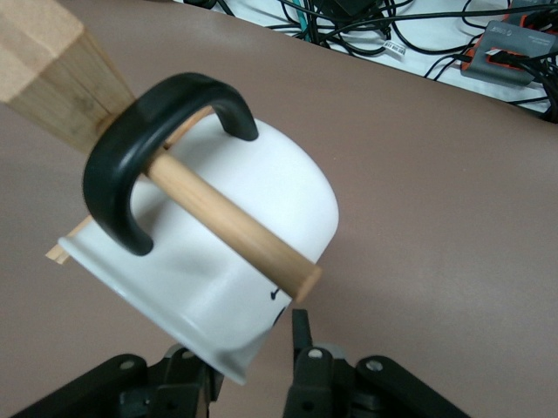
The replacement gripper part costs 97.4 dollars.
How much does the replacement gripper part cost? 97.4 dollars
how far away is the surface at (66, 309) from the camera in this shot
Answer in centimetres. Around 37.9 cm
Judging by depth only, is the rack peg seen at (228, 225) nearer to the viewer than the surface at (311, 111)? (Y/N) Y
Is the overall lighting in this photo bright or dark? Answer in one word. Bright
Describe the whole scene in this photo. A white mug with a black handle hangs on a wooden rack above a plain brownish surface. Two black gripper fingers reach in from the bottom edge. Tangled black cables and a grey and orange device sit on a white surface at the top right.
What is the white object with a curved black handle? A mug
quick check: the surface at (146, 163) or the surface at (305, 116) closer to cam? The surface at (146, 163)
